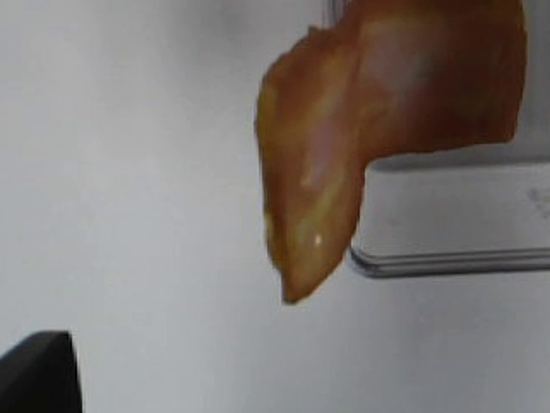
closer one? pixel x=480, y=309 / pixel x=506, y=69 pixel x=506, y=69
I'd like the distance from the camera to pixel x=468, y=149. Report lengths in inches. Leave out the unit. 9.0
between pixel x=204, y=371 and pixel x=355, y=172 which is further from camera pixel x=204, y=371
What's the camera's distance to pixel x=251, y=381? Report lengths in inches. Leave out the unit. 10.2
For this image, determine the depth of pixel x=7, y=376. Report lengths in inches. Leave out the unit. 4.1
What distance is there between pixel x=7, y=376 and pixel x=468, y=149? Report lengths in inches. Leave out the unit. 6.1
